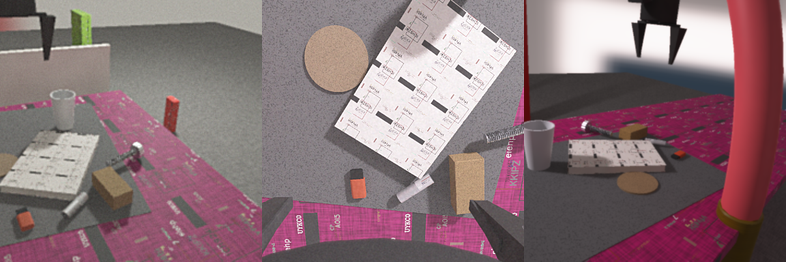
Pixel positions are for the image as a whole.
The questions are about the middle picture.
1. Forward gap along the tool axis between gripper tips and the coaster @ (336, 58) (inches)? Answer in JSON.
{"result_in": 10.2}
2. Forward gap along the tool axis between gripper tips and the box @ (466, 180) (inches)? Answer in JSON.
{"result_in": 9.3}
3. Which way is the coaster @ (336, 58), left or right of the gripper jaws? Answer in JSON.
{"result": "left"}
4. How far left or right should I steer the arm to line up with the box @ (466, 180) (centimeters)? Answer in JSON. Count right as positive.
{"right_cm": 13.0}
